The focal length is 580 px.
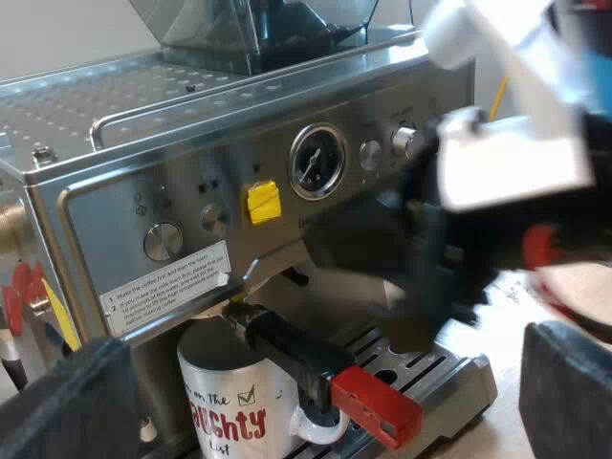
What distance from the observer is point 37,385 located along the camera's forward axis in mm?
95

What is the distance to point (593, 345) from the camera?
102 mm

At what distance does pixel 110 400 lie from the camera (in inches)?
4.21

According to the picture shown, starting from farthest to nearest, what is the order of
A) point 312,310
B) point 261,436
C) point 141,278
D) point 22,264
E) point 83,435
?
point 312,310 > point 261,436 > point 22,264 > point 141,278 > point 83,435

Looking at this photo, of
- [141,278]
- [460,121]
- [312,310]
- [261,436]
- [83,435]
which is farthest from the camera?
[312,310]

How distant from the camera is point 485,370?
50.6 cm

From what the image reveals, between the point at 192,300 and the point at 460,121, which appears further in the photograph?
the point at 192,300

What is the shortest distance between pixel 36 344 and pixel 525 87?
0.34m

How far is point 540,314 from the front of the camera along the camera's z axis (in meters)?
0.66

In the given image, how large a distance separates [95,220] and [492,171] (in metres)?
0.17

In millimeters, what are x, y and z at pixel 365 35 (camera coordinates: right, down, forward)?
(36, -145, 406)

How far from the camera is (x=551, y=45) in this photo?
21.0cm

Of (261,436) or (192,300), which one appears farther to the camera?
(261,436)

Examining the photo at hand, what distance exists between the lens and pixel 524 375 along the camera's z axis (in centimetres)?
11.8

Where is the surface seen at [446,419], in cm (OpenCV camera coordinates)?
(10.9, 14.5, 48.1)

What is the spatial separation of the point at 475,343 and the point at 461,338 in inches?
0.67

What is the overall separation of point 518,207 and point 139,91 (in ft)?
0.82

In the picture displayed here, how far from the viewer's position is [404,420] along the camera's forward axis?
0.885ft

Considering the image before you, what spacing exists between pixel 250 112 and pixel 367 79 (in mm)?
86

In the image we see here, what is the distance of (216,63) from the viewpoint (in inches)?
15.38

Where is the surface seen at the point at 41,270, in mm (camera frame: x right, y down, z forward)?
(-128, 12, 275)

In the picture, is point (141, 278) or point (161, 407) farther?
point (161, 407)

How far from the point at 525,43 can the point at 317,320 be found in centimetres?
35.8
